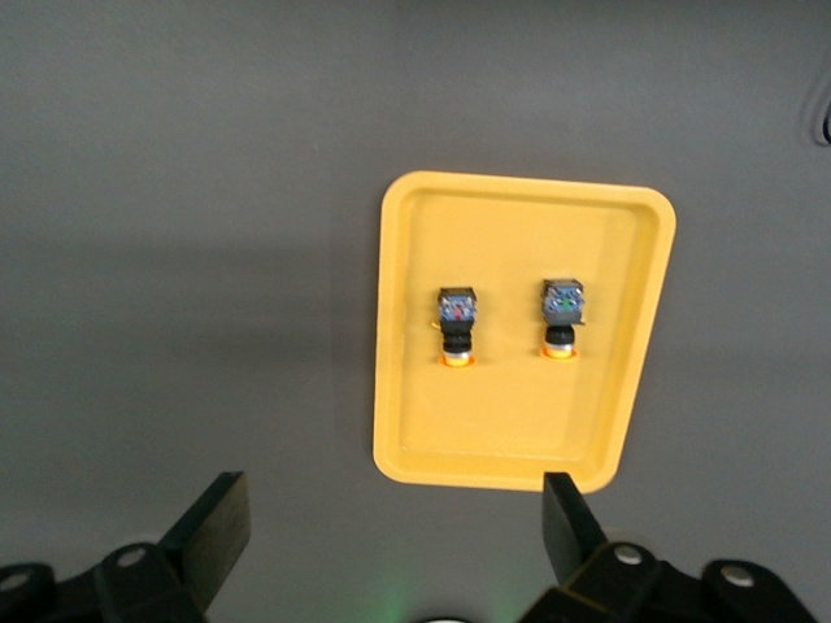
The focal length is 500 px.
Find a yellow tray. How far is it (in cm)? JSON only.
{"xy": [517, 415], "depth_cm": 55.3}
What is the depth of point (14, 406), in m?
0.56
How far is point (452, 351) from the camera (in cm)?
49.2
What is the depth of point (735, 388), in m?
0.54
